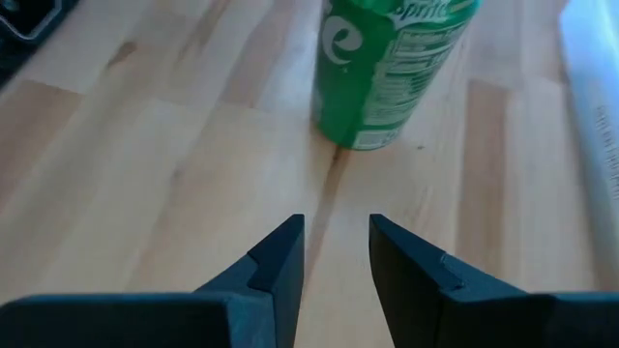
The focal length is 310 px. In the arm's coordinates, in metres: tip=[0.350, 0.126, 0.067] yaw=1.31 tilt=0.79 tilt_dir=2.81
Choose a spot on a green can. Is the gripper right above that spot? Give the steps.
Green can: at (388, 67)
Spot straight below the gripper: (318, 263)
Gap right in the picture: about 0.023 m
Gap up in the picture: about 0.069 m
Picture right, in the arm's axes = (cos(yaw), sin(yaw)) = (cos(1.31), sin(1.31)) = (0.258, 0.966)
Picture up, in the arm's axes = (-sin(yaw), cos(yaw)) = (-0.966, 0.258)
Move = gap right * picture right + gap up * picture up = 0.023 * (0.258, 0.966) + 0.069 * (-0.966, 0.258) = (-0.061, 0.040) m
New position = tip + move = (0.350, 0.126) + (-0.061, 0.040) = (0.289, 0.166) m
Length of the move = sqrt((-0.061)^2 + 0.040^2) = 0.073 m
Lined up (within 0.02 m)? 0.073 >= 0.02, so no
